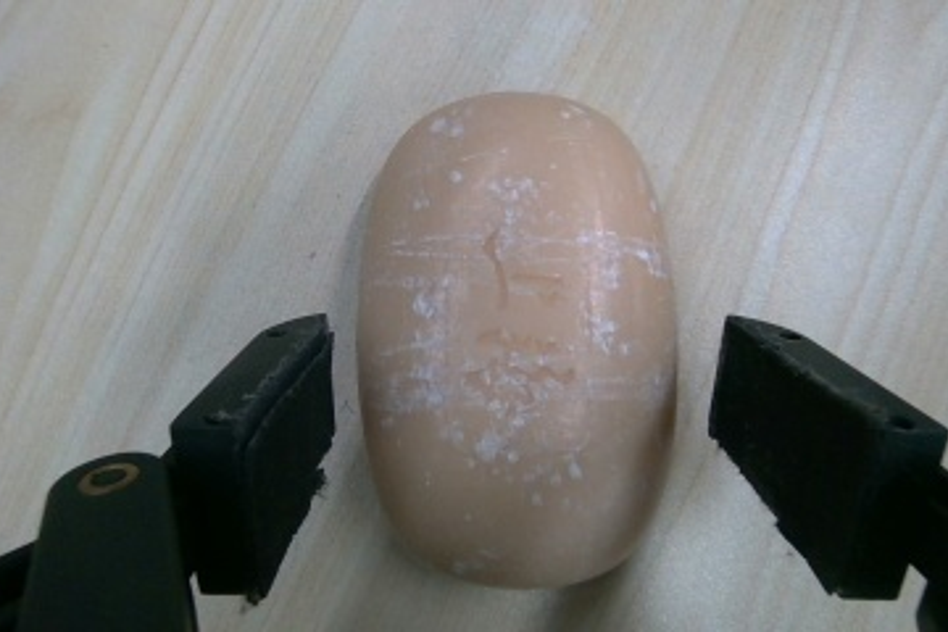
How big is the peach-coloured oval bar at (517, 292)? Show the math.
Physical size ≈ 8.8 cm
Edges: (517, 96), (517, 585)
Size in pixels = 585 − 96 = 489 px
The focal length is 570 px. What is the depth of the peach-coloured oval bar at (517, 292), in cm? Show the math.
Distance = focal length × physical size / size in pixels = 570 × 8.8 / 489 = 10.3 cm
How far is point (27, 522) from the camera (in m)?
0.122
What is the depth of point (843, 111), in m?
0.127
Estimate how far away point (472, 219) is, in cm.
9.9
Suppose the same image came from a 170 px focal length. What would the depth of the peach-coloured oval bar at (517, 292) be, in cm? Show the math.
Distance = focal length × physical size / size in pixels = 170 × 8.8 / 489 = 3.1 cm
